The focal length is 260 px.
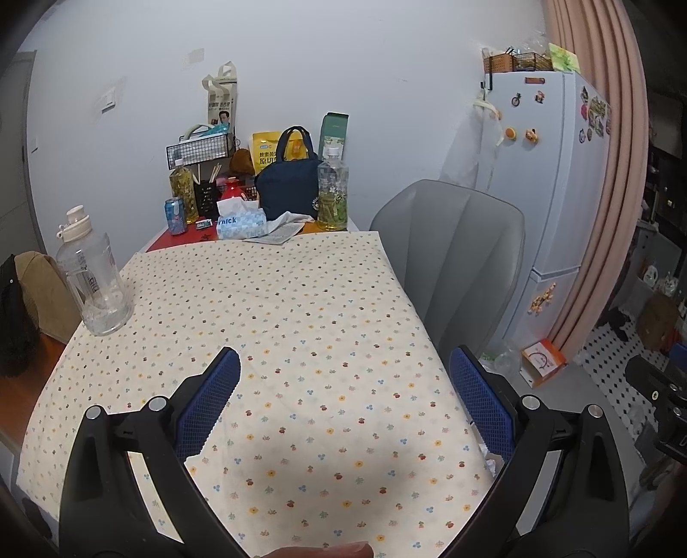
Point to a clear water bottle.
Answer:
(92, 279)

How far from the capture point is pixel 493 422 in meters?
0.066

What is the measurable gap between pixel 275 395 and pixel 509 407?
287 mm

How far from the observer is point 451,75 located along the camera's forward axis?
2.966ft

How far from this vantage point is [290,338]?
38.0 centimetres

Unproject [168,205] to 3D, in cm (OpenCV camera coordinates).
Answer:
(-54.2, -21.5, 67.0)

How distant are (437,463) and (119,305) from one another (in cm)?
55.5

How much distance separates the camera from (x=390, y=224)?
2.586 feet

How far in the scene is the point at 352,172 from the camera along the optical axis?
1098 mm

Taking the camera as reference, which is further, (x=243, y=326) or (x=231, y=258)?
(x=231, y=258)

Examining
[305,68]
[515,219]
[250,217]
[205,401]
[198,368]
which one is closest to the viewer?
[205,401]

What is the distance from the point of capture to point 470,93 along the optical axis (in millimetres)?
955

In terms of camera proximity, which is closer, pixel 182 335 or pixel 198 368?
pixel 198 368

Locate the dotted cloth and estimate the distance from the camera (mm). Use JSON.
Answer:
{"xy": [301, 326], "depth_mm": 403}

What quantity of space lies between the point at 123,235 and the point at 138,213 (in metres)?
0.156

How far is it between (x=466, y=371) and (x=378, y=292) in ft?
1.311

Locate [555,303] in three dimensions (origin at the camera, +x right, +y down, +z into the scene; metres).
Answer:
(1.105, 0.149, 1.040)

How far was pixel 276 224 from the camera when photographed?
2.434ft

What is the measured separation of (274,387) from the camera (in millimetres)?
303
